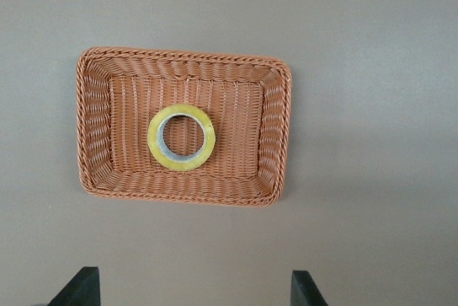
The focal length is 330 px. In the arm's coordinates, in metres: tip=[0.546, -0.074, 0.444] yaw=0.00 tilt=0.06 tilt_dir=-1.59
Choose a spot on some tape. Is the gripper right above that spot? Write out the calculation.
Tape: pixel (173, 161)
Where the gripper would land: (211, 163)
Error right in the image ≈ -0.064 m
Error up in the image ≈ 0.011 m
Image right, in the arm's axes = (cos(yaw), sin(yaw)) = (cos(0.00), sin(0.00)) = (1.000, 0.000)
Image up, in the arm's axes = (-sin(yaw), cos(yaw)) = (0.000, 1.000)
Move = error right × image right + error up × image up = -0.064 × (1.000, 0.000) + 0.011 × (0.000, 1.000) = (-0.064, 0.011) m
Target = tip + move = (0.546, -0.074) + (-0.064, 0.011) = (0.482, -0.063) m
Length of the move = √((-0.064)² + 0.011²) = 0.065 m
Lined up (within 0.02 m)? 0.065 ≥ 0.02, so no
